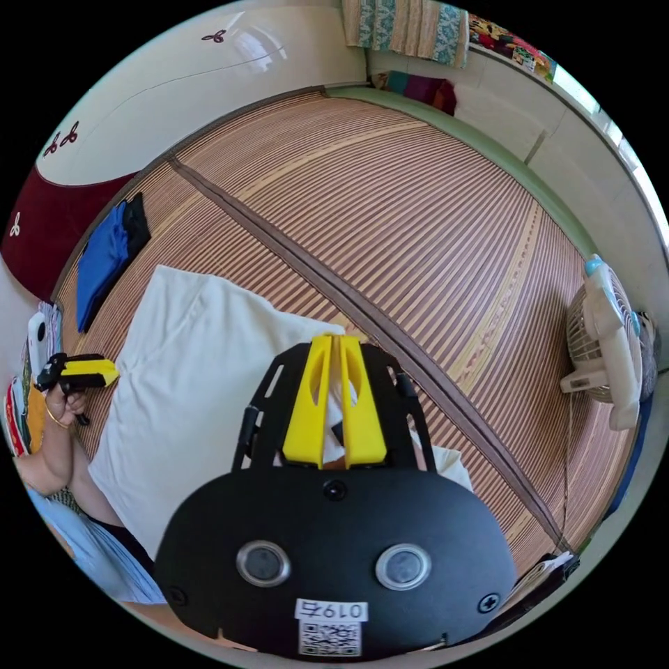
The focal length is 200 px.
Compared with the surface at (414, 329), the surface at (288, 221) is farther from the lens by 4.9 cm.
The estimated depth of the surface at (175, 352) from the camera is 23.2 cm.
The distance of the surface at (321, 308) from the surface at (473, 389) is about 23.7 cm.
